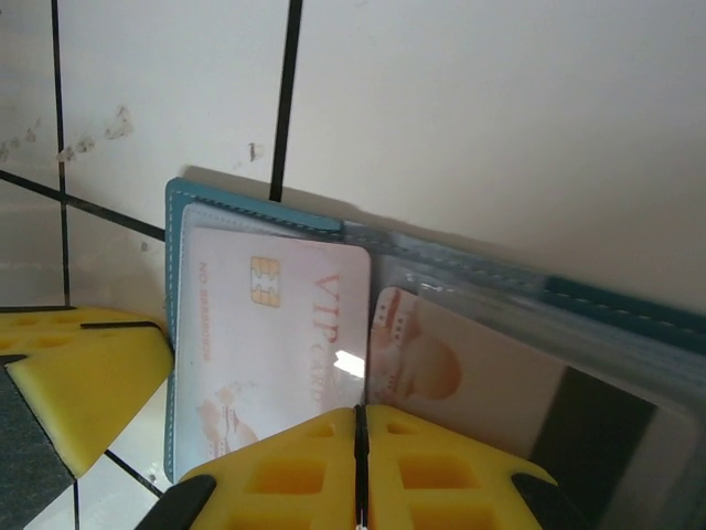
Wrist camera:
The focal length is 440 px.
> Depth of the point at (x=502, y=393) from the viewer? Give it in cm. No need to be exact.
8 cm.
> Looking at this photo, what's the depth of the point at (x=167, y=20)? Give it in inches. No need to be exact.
5 in from the camera.
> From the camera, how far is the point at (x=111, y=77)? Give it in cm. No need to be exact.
It's roughly 13 cm from the lens.
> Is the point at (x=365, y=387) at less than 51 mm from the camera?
no
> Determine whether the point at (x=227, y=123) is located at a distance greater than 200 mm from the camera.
no
